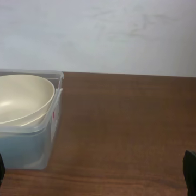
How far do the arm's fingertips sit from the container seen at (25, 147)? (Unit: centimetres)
about 17.7 centimetres

